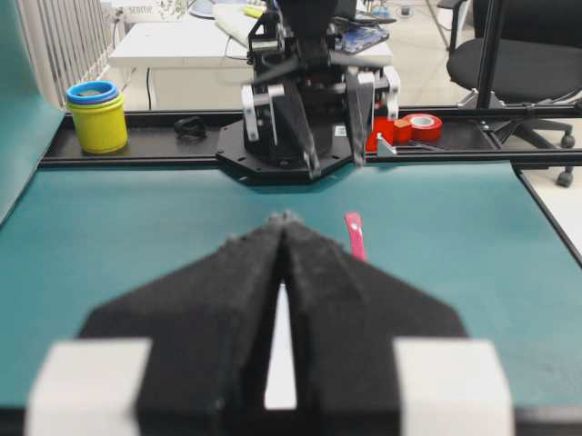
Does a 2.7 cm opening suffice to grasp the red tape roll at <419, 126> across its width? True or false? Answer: false
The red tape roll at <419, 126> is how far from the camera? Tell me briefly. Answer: Roughly 86.5 cm from the viewpoint.
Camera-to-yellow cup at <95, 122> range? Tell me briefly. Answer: Roughly 81.7 cm from the viewpoint.
